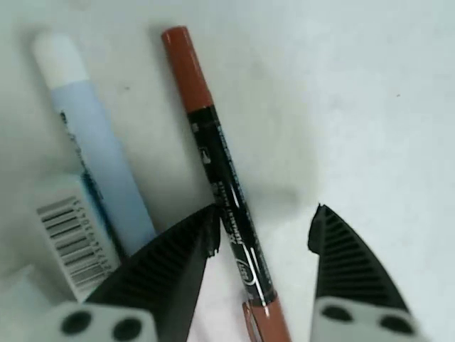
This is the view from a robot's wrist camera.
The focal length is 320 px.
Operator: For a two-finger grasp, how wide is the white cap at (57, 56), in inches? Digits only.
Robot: 0.5
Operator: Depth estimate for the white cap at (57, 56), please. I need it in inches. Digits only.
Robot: 4.3
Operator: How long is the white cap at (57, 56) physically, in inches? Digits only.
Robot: 0.8
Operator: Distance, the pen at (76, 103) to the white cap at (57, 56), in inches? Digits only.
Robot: 0.6
